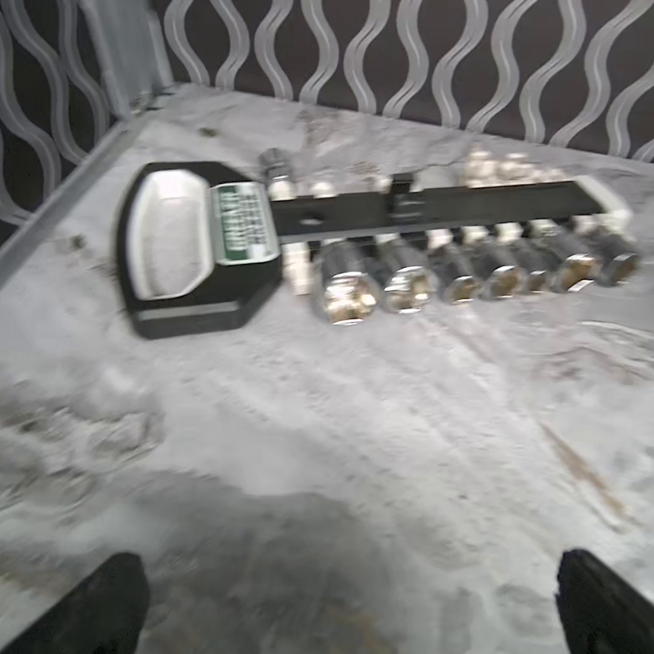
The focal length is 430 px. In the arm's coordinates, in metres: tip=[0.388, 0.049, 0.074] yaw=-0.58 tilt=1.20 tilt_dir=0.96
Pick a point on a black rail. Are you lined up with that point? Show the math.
Black rail: pixel (482, 206)
Where the gripper would land if lowered straight down: (337, 637)
Error right in the picture ≈ 0.086 m
Error up in the picture ≈ 0.219 m
Picture right, in the arm's axes = (cos(yaw), sin(yaw)) = (cos(-0.58), sin(-0.58)) = (0.836, -0.548)
Picture up, in the arm's axes = (-sin(yaw), cos(yaw)) = (0.548, 0.836)
Move = error right × picture right + error up × picture up = 0.086 × (0.836, -0.548) + 0.219 × (0.548, 0.836) = (0.192, 0.136) m
New position = tip + move = (0.388, 0.049) + (0.192, 0.136) = (0.580, 0.185) m
Distance to move = √(0.192² + 0.136²) = 0.235 m
Lined up (within 0.02 m)? 0.235 ≥ 0.02, so no
